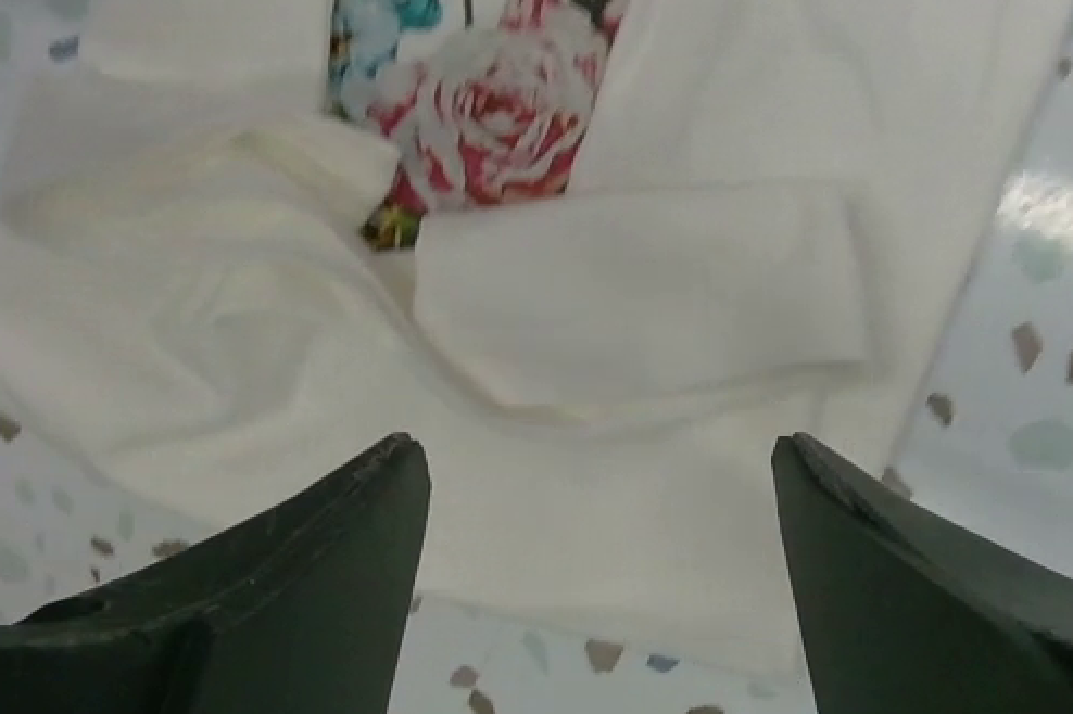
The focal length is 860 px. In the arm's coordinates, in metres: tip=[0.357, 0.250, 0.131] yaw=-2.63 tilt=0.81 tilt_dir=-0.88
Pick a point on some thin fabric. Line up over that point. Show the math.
Thin fabric: pixel (567, 148)
Where the gripper would land: (669, 376)
Error right in the picture ≈ -0.029 m
Error up in the picture ≈ 0.067 m
Picture right, in the arm's axes = (cos(yaw), sin(yaw)) = (cos(-2.63), sin(-2.63)) = (-0.872, -0.490)
Picture up, in the arm's axes = (-sin(yaw), cos(yaw)) = (0.490, -0.872)
Move = error right × picture right + error up × picture up = -0.029 × (-0.872, -0.490) + 0.067 × (0.490, -0.872) = (0.058, -0.044) m
Target = tip + move = (0.357, 0.250) + (0.058, -0.044) = (0.415, 0.206) m
Distance to move = √(0.058² + (-0.044)²) = 0.073 m
Lined up before moving (within 0.02 m)? 0.073 ≥ 0.02, so no
